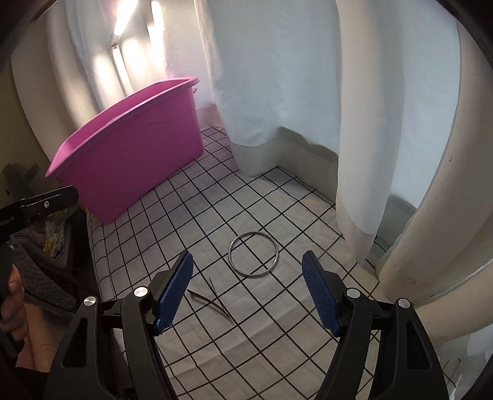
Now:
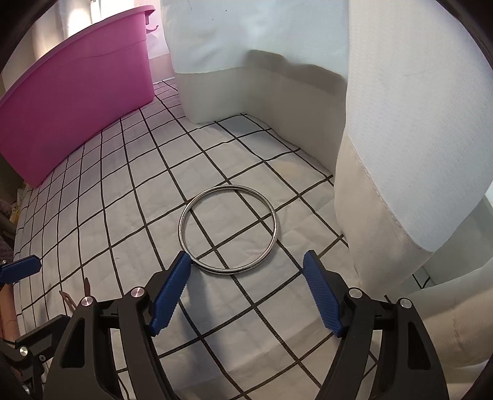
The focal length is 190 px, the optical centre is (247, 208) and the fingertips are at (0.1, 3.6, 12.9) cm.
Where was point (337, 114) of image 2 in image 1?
[335, 173]
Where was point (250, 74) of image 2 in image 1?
[281, 142]
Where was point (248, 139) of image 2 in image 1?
[286, 186]
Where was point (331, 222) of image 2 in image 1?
[336, 229]
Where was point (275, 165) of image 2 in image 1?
[304, 202]
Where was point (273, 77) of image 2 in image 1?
[297, 147]
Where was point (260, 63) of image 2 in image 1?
[288, 136]
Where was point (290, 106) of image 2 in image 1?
[308, 165]
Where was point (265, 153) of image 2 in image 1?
[297, 195]
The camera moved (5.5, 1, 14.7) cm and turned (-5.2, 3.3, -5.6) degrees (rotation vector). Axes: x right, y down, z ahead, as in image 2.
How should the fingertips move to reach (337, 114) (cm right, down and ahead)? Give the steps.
Same point in image 1: (335, 173)
Lens distortion: too large to triangulate
Depth ≈ 14.0 cm
Right of the camera ≈ 8.0 cm
Down from the camera ≈ -8.3 cm
Offset = (right, down, depth) − fingertips = (8.0, -8.3, 14.0) − (0.1, 3.6, 12.9) = (7.9, -11.9, 1.1) cm
Would closing now pinch that exact spot? no
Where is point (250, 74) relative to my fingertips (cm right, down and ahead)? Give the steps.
Same point in image 1: (281, 142)
Lens distortion: too large to triangulate
Depth ≈ 17.7 cm
Right of the camera ≈ 0.3 cm
Down from the camera ≈ -15.4 cm
Offset = (right, down, depth) − fingertips = (0.3, -15.4, 17.7) − (0.1, 3.6, 12.9) = (0.2, -19.0, 4.8) cm
Would closing now pinch that exact spot? no
